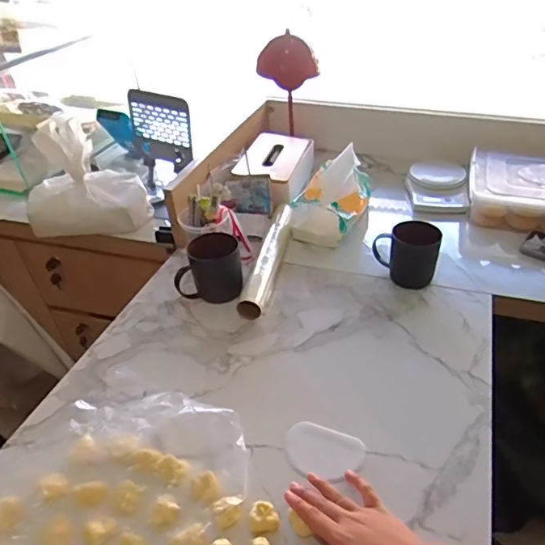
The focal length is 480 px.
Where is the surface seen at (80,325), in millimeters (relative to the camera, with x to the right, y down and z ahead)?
(-459, 132, 1211)

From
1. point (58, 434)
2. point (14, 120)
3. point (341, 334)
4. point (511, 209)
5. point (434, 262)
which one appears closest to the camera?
point (58, 434)

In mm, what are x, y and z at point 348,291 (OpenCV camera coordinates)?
(133, 34, 824)

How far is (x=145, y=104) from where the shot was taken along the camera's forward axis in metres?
1.073

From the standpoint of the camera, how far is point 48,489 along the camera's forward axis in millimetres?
530

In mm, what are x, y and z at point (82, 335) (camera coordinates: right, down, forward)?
(-462, 158, 1226)

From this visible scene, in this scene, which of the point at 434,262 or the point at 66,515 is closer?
the point at 66,515

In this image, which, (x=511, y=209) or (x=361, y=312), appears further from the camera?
(x=511, y=209)

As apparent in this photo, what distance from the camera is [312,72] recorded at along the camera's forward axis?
1140 mm

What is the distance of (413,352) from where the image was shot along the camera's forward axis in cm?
69.7

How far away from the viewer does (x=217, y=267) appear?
0.762 m

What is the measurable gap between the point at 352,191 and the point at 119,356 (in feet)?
1.654

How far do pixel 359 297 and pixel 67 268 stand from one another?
669 mm

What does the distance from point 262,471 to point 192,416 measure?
113 mm

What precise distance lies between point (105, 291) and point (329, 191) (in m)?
0.561

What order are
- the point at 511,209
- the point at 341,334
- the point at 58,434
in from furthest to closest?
the point at 511,209 > the point at 341,334 > the point at 58,434

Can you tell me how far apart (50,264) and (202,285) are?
1.546 feet

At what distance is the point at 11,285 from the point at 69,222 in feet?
1.100

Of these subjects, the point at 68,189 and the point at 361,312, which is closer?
the point at 361,312

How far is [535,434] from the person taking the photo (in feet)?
3.024

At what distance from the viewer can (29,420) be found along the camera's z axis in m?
0.653

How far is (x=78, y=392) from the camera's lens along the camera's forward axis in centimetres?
68.6

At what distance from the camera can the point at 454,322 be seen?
2.425 feet
